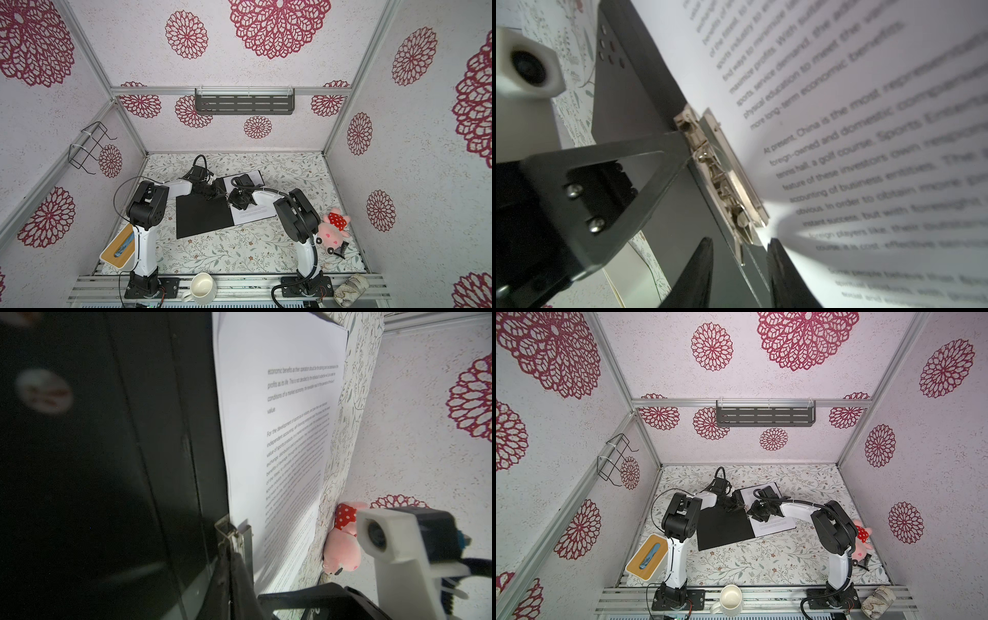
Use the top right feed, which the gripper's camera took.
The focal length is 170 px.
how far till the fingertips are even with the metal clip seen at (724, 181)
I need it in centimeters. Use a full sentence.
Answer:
The along-axis distance from the fingertips to the metal clip seen at (724, 181) works out to 3 cm.
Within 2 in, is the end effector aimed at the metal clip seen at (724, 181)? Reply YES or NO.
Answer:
YES
